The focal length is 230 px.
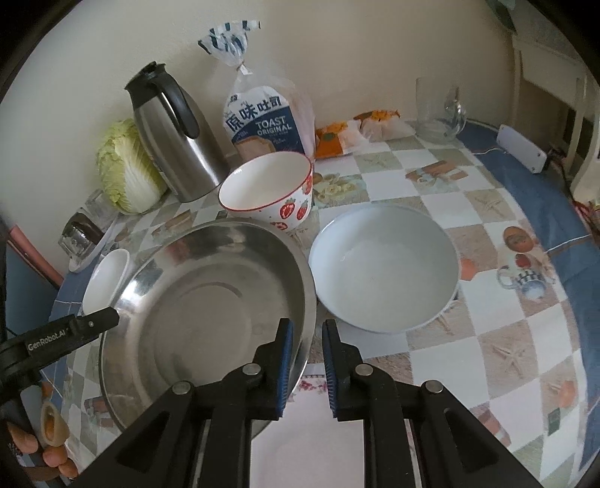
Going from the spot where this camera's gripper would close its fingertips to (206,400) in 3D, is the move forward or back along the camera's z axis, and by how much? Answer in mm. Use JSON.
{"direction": "back", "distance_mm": 64}

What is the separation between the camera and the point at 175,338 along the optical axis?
19.5 centimetres

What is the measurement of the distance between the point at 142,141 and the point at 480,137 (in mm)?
649

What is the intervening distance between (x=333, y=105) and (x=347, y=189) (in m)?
0.254

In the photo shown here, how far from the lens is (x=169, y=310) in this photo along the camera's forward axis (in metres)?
0.217

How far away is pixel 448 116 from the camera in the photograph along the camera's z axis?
0.906 ft

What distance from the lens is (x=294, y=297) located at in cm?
17.6

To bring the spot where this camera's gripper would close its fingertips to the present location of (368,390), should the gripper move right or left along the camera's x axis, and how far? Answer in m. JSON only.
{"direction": "right", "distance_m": 0.021}

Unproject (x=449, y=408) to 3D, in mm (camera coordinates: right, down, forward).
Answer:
(47, 46, 52)

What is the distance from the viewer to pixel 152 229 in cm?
37.4

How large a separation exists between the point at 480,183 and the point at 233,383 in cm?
37.0

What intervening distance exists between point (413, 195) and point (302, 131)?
0.188 meters

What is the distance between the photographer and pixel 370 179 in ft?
0.978

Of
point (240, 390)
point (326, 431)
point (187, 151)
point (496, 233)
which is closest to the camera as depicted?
point (240, 390)

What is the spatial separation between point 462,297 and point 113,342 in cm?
36.3

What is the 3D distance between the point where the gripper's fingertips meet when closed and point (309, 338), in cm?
0.8

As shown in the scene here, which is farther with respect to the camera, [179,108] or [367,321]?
[179,108]

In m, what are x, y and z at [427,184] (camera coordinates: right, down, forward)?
(0.169, -0.110, 0.269)

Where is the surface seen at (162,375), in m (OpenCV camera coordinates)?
(-0.135, 0.106, 0.171)

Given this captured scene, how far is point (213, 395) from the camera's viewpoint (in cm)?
6.8

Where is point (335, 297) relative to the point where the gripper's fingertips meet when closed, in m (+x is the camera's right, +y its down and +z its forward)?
(0.023, -0.011, 0.046)

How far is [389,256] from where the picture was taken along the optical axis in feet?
0.640

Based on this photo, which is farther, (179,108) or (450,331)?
(179,108)

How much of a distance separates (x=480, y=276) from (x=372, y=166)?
221 millimetres

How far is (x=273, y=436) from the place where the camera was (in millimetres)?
144

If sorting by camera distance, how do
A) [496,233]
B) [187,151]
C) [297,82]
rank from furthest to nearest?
[297,82] > [187,151] > [496,233]

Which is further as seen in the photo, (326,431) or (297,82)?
(297,82)
